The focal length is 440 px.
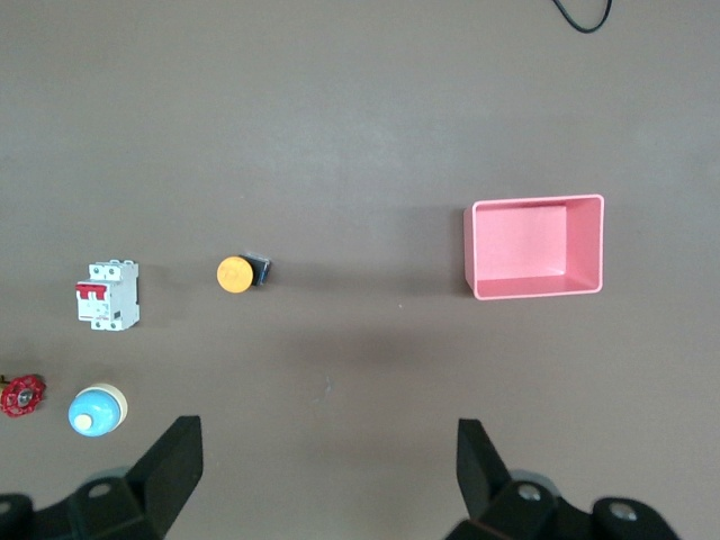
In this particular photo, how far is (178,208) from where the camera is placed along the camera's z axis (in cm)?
53.0

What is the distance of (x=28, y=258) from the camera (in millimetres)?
534

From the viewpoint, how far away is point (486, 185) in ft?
1.75

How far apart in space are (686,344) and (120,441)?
0.76 m

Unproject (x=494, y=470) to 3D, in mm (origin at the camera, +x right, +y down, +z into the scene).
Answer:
(35, 53, 116)

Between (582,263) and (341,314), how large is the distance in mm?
298

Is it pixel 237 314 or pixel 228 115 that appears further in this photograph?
pixel 237 314

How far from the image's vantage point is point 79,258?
1.758 feet

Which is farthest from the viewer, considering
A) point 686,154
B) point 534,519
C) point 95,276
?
point 686,154

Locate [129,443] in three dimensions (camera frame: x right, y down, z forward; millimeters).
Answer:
(-310, 229, 575)

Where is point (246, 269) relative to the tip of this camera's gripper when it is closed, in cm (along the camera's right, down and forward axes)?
(-11.1, -6.2, 29.5)

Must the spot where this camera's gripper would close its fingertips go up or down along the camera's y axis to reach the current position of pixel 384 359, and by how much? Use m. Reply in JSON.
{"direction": "down", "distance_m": 0.054}

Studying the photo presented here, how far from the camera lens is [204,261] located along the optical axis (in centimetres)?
54.0

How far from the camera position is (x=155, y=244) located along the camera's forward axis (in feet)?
1.76

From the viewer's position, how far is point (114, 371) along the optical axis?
55.9cm

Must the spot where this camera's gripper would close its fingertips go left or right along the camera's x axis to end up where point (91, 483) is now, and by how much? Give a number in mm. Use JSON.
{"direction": "left", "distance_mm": 57}

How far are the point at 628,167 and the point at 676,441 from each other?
1.245 ft

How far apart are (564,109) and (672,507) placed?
0.56 metres

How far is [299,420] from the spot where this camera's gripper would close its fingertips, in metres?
0.44

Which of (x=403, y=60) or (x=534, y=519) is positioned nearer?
(x=534, y=519)

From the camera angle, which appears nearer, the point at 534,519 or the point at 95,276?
the point at 534,519

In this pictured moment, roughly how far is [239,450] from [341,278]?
272 mm

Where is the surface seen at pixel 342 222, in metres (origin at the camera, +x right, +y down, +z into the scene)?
(-0.025, -0.061, 0.537)

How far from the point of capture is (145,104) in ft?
1.68

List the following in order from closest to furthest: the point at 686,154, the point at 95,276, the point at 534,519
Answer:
the point at 534,519 → the point at 95,276 → the point at 686,154

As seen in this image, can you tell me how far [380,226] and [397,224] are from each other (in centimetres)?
2.1

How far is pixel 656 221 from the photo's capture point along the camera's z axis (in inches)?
21.42
